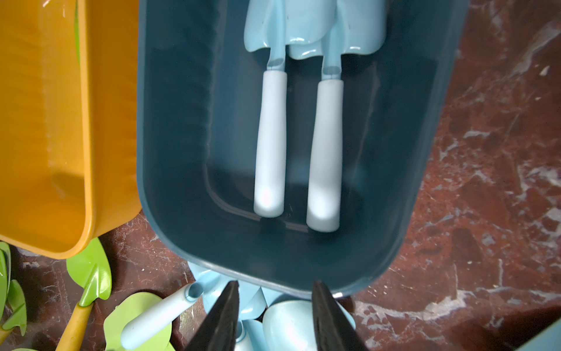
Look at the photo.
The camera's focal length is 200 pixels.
Whether the shovel located at x=88, y=268 is to the gripper's right.
Answer:
no
How far laterally do the gripper fingers have to travel to be aligned with the pale handle located at x=326, y=161? Tell me briefly.
Answer:
Should be 3.6cm to the right.
How far in front of the end effector tip, along its axis, is the shovel located at x=88, y=268? Tell me briefly.
Answer:
10.8cm from the fingertips.
Vertical misalignment, gripper frame, to the pale handle located at x=326, y=161: how much and which way? Tell me briefly.
Answer:
A correction of 3.3cm up.
What's the along-axis gap between the gripper tips and the pale handle located at x=326, y=161? Tell me briefly.
Answer:
Roughly 7.0cm ahead of the tips.
